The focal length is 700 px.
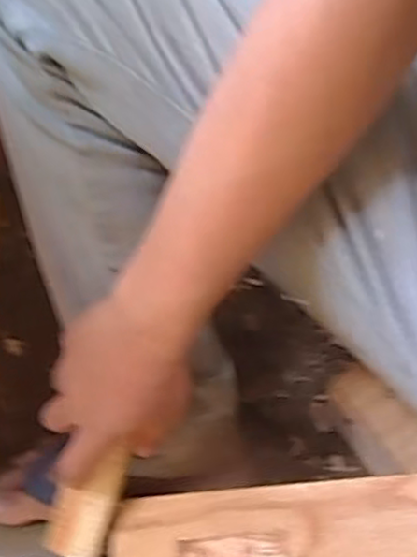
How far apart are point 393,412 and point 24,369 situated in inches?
13.05

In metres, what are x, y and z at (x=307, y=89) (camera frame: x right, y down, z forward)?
(0.042, -0.080, 0.330)

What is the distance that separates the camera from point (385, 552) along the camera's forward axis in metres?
0.434

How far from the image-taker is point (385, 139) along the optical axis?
394mm

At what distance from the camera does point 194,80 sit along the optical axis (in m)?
0.395

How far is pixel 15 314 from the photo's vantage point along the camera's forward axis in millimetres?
656

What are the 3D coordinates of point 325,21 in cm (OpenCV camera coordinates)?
(4.7, -10.3, 31.7)

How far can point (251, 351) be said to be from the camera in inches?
26.54

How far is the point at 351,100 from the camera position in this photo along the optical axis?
1.091 ft

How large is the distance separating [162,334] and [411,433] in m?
0.225

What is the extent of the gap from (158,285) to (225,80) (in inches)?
4.15

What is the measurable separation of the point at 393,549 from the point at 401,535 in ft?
0.034

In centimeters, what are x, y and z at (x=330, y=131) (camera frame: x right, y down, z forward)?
(5.4, -6.4, 34.0)

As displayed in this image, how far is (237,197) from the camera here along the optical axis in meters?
0.355

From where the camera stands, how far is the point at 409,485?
0.447 metres

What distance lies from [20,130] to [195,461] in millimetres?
267

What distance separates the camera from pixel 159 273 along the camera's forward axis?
1.251 ft
